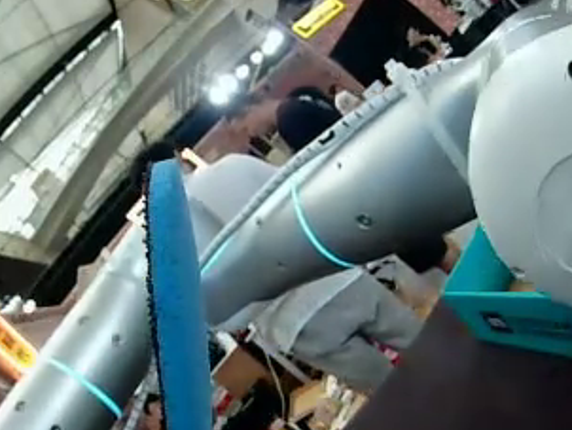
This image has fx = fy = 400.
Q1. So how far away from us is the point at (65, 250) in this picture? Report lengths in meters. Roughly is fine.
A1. approx. 6.5 m

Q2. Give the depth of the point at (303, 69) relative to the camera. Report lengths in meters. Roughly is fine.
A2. approx. 6.1 m

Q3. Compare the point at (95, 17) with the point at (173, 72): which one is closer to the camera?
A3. the point at (95, 17)

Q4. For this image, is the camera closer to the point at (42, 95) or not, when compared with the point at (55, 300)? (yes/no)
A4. yes

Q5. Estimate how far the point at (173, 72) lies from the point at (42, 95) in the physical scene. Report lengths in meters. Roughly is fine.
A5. approx. 2.1 m

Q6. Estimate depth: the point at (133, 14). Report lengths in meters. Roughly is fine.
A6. approx. 5.8 m

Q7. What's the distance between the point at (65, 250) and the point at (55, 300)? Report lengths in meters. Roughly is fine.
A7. approx. 0.9 m

